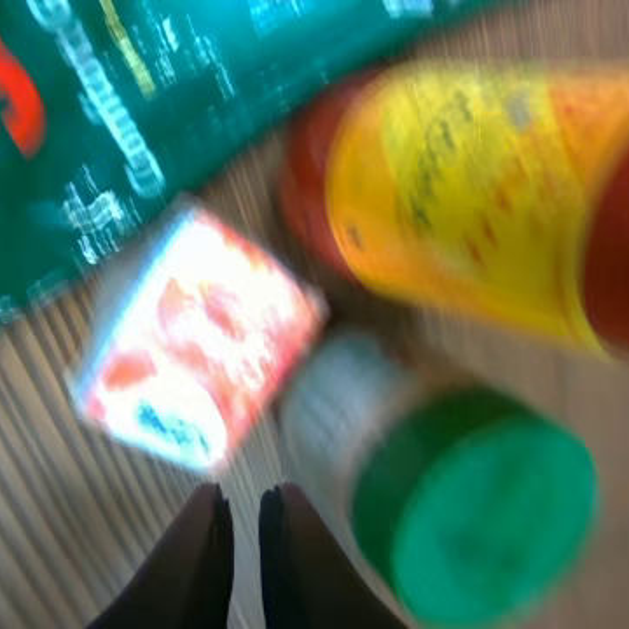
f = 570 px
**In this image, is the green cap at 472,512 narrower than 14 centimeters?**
yes

